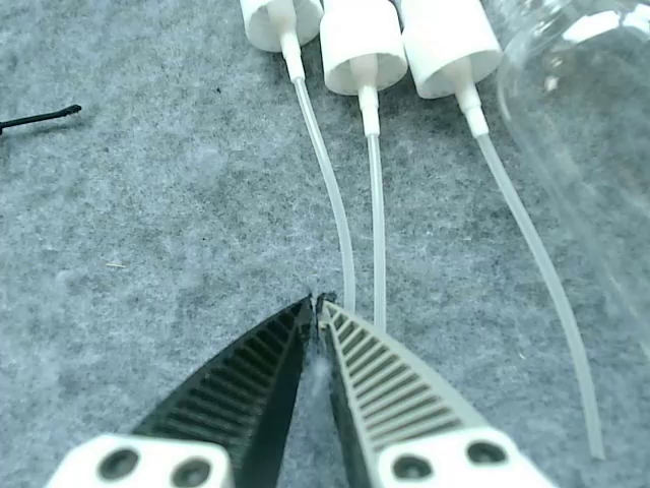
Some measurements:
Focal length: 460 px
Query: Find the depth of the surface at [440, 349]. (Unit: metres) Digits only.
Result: 0.130
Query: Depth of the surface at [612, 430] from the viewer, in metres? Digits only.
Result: 0.121
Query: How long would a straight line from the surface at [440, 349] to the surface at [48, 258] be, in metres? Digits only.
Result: 0.131
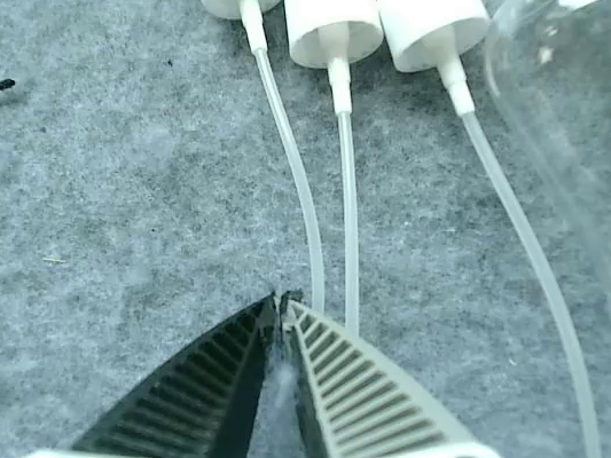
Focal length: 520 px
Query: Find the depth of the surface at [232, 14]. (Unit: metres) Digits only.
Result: 0.141
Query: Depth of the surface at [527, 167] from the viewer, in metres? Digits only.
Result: 0.130
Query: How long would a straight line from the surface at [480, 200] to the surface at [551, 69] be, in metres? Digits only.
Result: 0.037
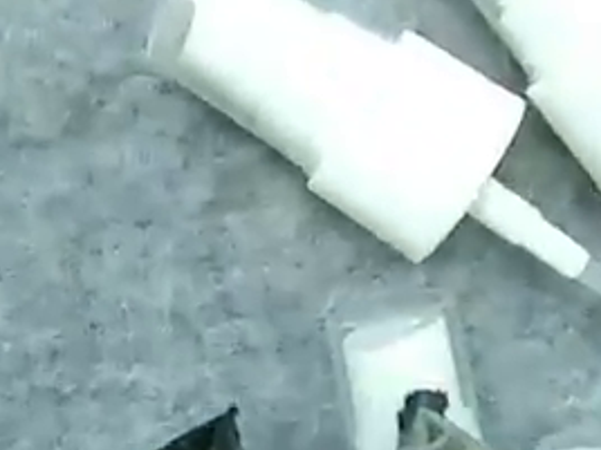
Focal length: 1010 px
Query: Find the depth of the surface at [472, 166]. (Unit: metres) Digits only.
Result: 0.113
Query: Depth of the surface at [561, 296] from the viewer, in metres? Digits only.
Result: 0.137
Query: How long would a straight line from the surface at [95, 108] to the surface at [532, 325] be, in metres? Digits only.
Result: 0.066
